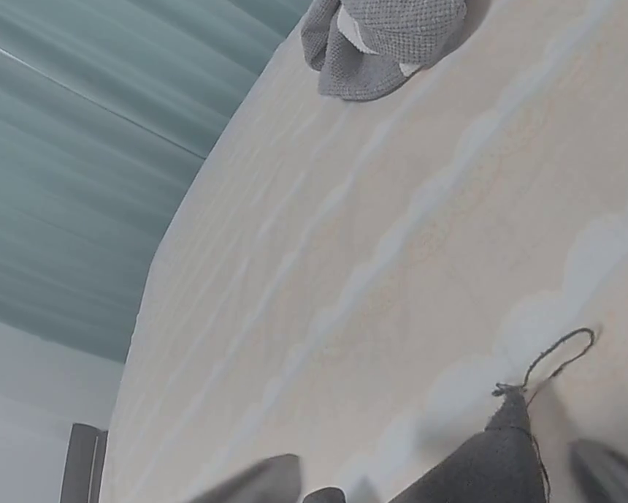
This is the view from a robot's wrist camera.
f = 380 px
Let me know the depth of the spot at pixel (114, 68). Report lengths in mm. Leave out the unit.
1335

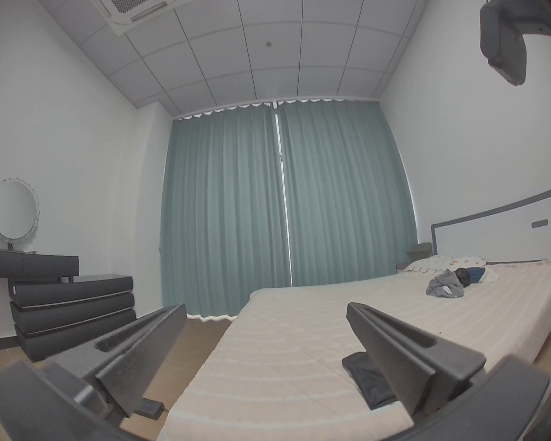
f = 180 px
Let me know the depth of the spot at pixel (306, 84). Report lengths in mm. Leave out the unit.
2041

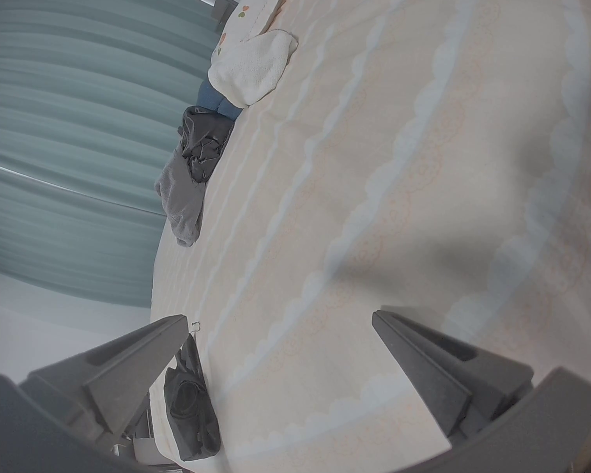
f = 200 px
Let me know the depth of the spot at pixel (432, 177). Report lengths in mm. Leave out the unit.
90

